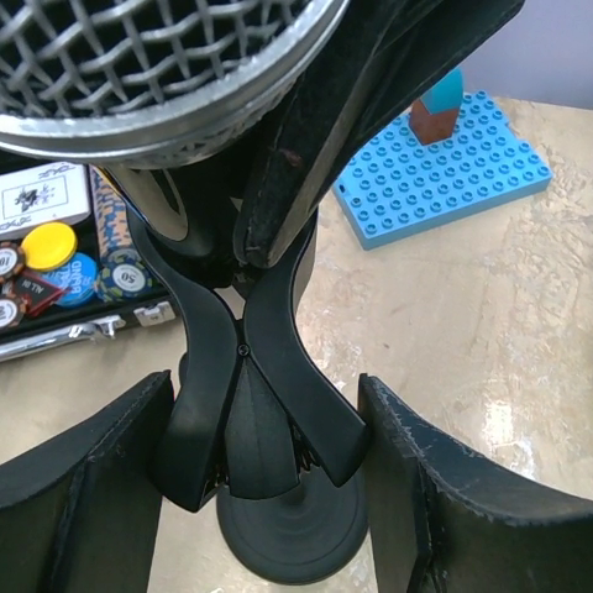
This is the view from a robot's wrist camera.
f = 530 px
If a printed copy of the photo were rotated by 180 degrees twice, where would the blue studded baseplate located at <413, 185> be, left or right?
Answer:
right
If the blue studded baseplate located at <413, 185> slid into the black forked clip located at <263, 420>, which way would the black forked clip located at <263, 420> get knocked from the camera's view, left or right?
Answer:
left
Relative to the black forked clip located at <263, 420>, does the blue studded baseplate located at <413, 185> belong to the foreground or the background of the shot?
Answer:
the background
